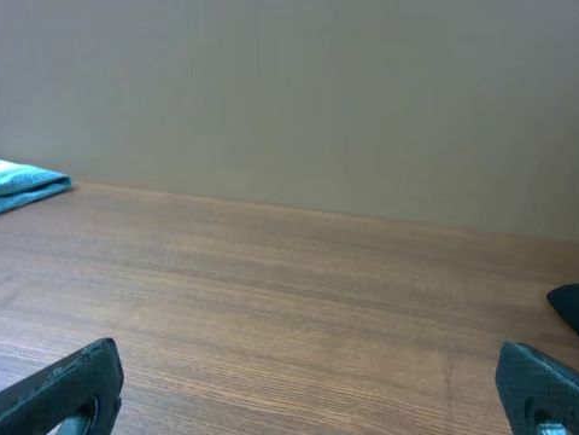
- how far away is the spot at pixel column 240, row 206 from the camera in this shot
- 64.9 centimetres.
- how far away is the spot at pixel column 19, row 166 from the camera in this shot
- 69.6 centimetres from the camera.
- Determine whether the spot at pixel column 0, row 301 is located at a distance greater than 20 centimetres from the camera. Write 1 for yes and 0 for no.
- 1
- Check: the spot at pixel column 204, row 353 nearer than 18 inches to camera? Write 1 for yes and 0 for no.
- 1
